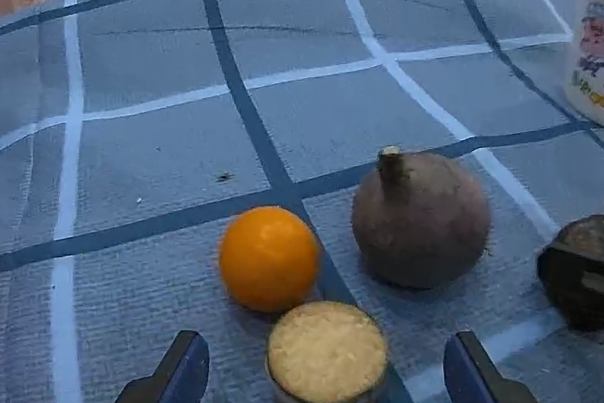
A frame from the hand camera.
Prompt: Would you mind estimating how wide the dark brown fruit at <419, 214> is in centimetres? Roughly is fine.
Response: around 5 centimeters

